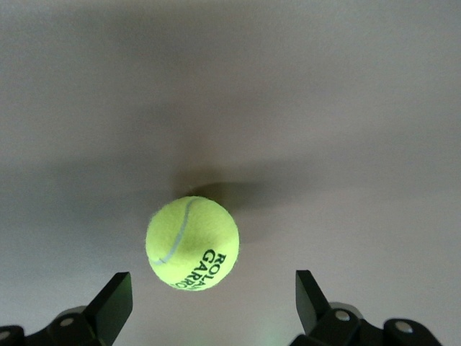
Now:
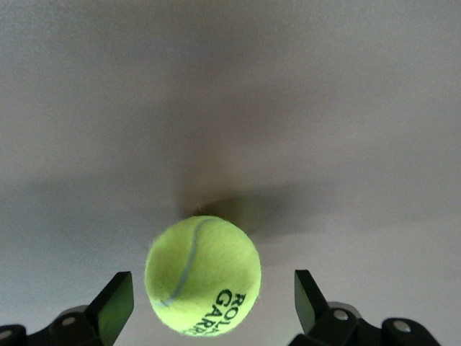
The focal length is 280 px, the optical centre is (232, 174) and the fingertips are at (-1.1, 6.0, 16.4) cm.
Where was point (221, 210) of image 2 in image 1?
[208, 192]
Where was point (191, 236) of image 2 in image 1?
[184, 209]
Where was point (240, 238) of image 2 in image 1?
[223, 212]
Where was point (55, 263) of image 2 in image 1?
[64, 240]
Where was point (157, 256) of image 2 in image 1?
[156, 225]
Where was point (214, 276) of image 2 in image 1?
[202, 238]
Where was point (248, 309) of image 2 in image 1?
[228, 269]
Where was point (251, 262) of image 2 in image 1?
[231, 231]
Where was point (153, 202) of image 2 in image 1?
[152, 186]
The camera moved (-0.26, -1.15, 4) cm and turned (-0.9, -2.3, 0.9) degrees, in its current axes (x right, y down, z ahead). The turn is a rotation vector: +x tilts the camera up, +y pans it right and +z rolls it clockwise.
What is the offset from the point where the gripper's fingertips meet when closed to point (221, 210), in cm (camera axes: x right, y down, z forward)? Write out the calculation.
Same point in image 1: (208, 192)
Lens distortion: small
Without the rotation = (208, 192) rotated by (0.9, 2.3, -0.9) degrees = (220, 188)
Parallax in y = 188 − 210 = -22 px
Pixels from centre = 188 − 174 = 14 px
Depth = (focal length × move down − pixels from centre × move ahead) ÷ parallax = (280 × (-1.15) − 14 × 4) ÷ (-22) = (-322 − 56) ÷ (-22) = -378 ÷ (-22) = 17.2 cm
Right of the camera = (x − centre x) × depth ÷ focal length = (221 − 232) × 17.2 ÷ 280 = -0.7 cm
Down from the camera = (y − centre y) × depth ÷ focal length = (210 − 174) × 17.2 ÷ 280 = 2.2 cm
Offset = (right, down, depth) − fingertips = (-0.7, 2.2, 17.2) − (-1.1, 6.0, 16.4) = (0.4, -3.8, 0.8) cm
Between the fingers? no
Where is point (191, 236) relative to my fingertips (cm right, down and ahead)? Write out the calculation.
Same point in image 1: (184, 209)
Lens distortion: small
Without the rotation = (184, 209) rotated by (0.9, 2.3, -0.9) degrees = (196, 205)
Parallax in y = 205 − 236 = -31 px
Pixels from centre = 205 − 174 = 31 px
Depth = (focal length × move down − pixels from centre × move ahead) ÷ parallax = (280 × (-1.15) − 31 × 4) ÷ (-31) = (-322 − 124) ÷ (-31) = -446 ÷ (-31) = 14.4 cm
Right of the camera = (x − centre x) × depth ÷ focal length = (191 − 232) × 14.4 ÷ 280 = -2.1 cm
Down from the camera = (y − centre y) × depth ÷ focal length = (236 − 174) × 14.4 ÷ 280 = 3.2 cm
Offset = (right, down, depth) − fingertips = (-2.1, 3.2, 14.4) − (-1.1, 6.0, 16.4) = (-1.0, -2.8, -2.0) cm
Between the fingers? no
